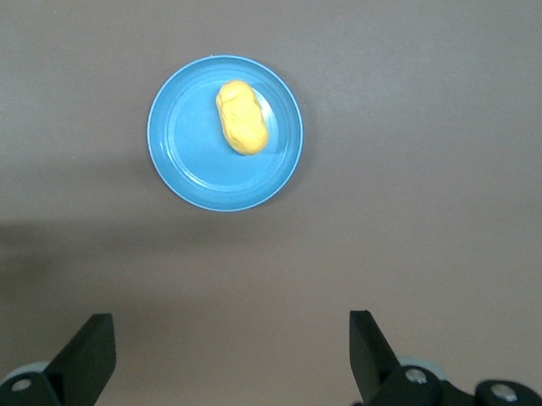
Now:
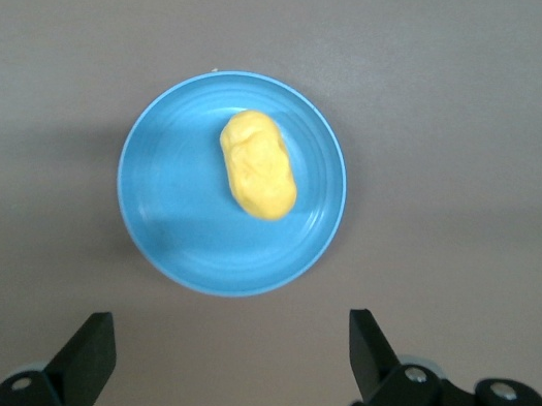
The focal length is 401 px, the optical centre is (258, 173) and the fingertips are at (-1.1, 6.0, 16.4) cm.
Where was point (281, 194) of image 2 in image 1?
[257, 134]
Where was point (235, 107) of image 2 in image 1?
[226, 80]
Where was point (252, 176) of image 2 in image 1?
[236, 122]
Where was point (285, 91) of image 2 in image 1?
[259, 68]
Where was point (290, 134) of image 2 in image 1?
[265, 98]
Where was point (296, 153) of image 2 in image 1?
[269, 111]
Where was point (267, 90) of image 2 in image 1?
[248, 68]
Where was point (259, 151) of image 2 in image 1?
[241, 105]
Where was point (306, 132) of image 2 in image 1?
[275, 96]
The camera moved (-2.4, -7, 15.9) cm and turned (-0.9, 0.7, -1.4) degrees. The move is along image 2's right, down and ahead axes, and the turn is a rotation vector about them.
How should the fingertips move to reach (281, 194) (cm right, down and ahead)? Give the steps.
Match in image 1: (257, 134)
Lens distortion: small
Without the rotation = (257, 134) rotated by (0.9, -0.7, 1.4) degrees = (253, 128)
Parallax in y = 128 - 194 = -66 px
Pixels from centre = 128 - 173 = -45 px
Depth = (focal length × move down - pixels from centre × move ahead) / parallax = (401 × (-7) - (-45) × 15.9) / (-66) = (-2807 - (-715.5)) / (-66) = -2091.5 / (-66) = 31.7 cm
Right of the camera = (x - centre x) × depth / focal length = (281 - 258) × 31.7 / 401 = 1.8 cm
Down from the camera = (y - centre y) × depth / focal length = (194 - 173) × 31.7 / 401 = 1.7 cm
From the fingertips = (right, down, depth) - fingertips = (1.8, 1.7, 31.7) - (-1.1, 6.0, 16.4) = (2.9, -4.3, 15.3) cm
Would closing now pinch that exact spot? no
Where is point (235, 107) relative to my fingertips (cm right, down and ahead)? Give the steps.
Match in image 1: (226, 80)
Lens distortion: small
Without the rotation = (226, 80) rotated by (0.9, -0.7, 1.4) degrees = (223, 72)
Parallax in y = 72 - 107 = -35 px
Pixels from centre = 72 - 173 = -101 px
Depth = (focal length × move down - pixels from centre × move ahead) / parallax = (401 × (-7) - (-101) × 15.9) / (-35) = (-2807 - (-1605.9)) / (-35) = -1201.1 / (-35) = 34.3 cm
Right of the camera = (x - centre x) × depth / focal length = (235 - 258) × 34.3 / 401 = -2.0 cm
Down from the camera = (y - centre y) × depth / focal length = (107 - 173) × 34.3 / 401 = -5.6 cm
From the fingertips = (right, down, depth) - fingertips = (-2.0, -5.6, 34.3) - (-1.1, 6.0, 16.4) = (-0.9, -11.6, 17.9) cm
Would closing now pinch that exact spot? no
